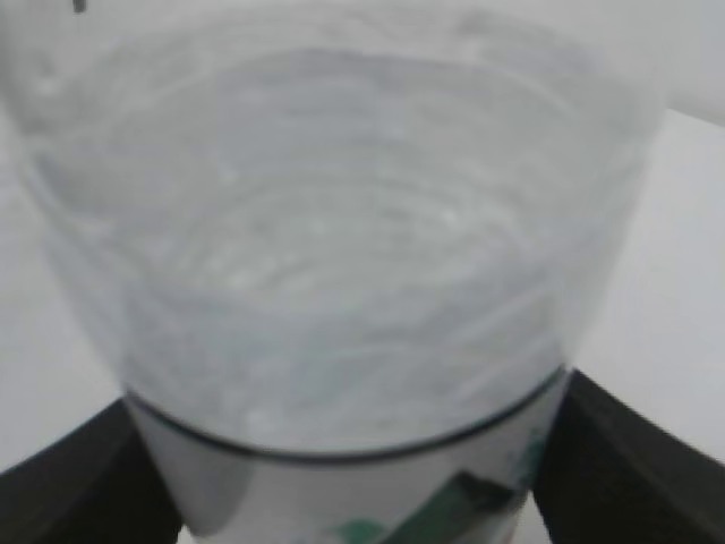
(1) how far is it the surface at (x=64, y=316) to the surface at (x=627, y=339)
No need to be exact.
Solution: 23 cm
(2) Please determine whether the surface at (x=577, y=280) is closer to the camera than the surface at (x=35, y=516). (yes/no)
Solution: No
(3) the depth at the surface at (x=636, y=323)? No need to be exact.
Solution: 22 cm
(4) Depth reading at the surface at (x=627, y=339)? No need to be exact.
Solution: 22 cm
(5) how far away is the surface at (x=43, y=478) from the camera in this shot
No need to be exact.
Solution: 7 cm
